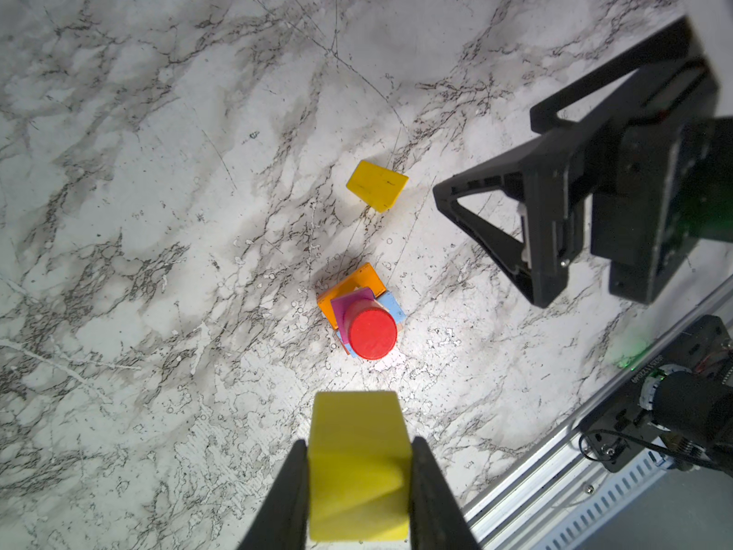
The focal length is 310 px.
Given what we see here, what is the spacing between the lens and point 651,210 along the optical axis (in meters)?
0.104

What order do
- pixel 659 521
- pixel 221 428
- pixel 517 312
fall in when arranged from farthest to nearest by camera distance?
pixel 659 521 → pixel 517 312 → pixel 221 428

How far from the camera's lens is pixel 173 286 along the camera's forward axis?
27.4 centimetres

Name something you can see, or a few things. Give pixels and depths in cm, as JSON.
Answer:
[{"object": "yellow block", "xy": [352, 418], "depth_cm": 9.6}]

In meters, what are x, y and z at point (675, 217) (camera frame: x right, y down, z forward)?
(0.104, -0.018, 0.109)

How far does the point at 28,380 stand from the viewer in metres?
0.258

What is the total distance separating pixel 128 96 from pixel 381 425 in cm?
32.3

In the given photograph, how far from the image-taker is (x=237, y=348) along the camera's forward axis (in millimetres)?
288

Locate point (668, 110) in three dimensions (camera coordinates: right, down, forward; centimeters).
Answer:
(9.2, -4.7, 10.0)

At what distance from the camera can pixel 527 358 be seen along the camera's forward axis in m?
0.342

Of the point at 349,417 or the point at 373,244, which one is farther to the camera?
the point at 373,244

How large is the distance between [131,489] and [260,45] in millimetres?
404

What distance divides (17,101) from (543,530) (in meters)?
0.652

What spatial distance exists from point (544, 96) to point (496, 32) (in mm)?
74

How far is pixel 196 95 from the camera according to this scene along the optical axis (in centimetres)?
26.6

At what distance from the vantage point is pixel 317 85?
0.928ft

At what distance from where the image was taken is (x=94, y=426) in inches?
10.66

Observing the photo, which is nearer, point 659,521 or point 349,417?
point 349,417
